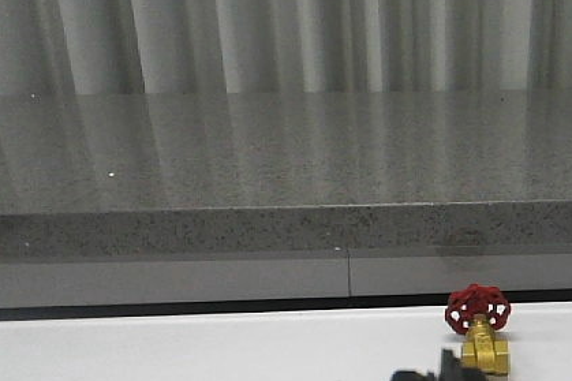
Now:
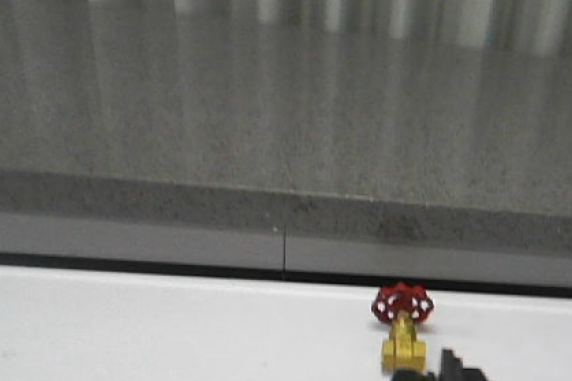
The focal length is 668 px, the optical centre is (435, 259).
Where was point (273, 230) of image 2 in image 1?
[336, 250]
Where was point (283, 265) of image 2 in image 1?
[350, 291]
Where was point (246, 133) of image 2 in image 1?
[301, 167]
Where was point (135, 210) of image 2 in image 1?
[198, 244]
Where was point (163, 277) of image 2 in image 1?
[228, 313]
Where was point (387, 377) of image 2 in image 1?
out of view
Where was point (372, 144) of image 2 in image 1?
[427, 164]
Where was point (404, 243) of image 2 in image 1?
[471, 252]
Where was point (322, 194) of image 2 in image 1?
[382, 206]
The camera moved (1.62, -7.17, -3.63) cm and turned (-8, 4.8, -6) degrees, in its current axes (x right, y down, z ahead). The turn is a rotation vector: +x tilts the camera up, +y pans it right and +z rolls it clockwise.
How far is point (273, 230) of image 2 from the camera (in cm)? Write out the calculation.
Match in image 1: (336, 250)
Lens distortion: small
Without the rotation = (336, 250) rotated by (8, -4.8, 6) degrees = (283, 141)
Disparity in y = 141 - 230 = -89 px
Pixels from centre = 141 - 259 = -118 px
Depth = (focal length × move down - pixels from centre × move ahead) / disparity = (668 × (-7.17) - (-118) × (-3.63)) / (-89) = (-4789.56 - 428.34) / (-89) = -5217.9 / (-89) = 58.6 cm
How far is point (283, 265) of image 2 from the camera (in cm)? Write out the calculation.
Match in image 1: (350, 291)
Lens distortion: small
Without the rotation = (350, 291) rotated by (8, -4.8, 6) degrees = (294, 185)
Disparity in y = 185 - 265 = -80 px
Pixels from centre = 185 - 259 = -74 px
Depth = (focal length × move down - pixels from centre × move ahead) / disparity = (668 × (-7.17) - (-74) × (-3.63)) / (-80) = (-4789.56 - 268.62) / (-80) = -5058.18 / (-80) = 63.2 cm
